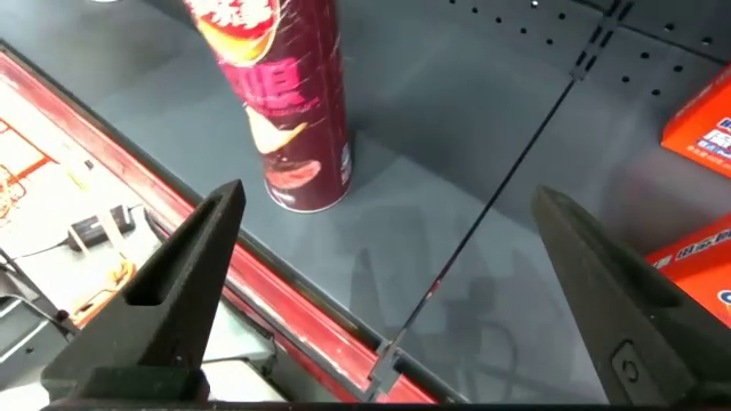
For this image, is pixel column 440, row 258 less than 10 centimetres away from the camera? True or false?
false
Camera-to-pixel column 123, row 239 range (cm)? A rough figure will do.
112
Camera distance of pixel column 553, row 104 (cm)? A rough figure will do.
34
Do you think pixel column 359, row 255 or pixel column 451, row 48 is closer to the camera?
pixel column 359, row 255
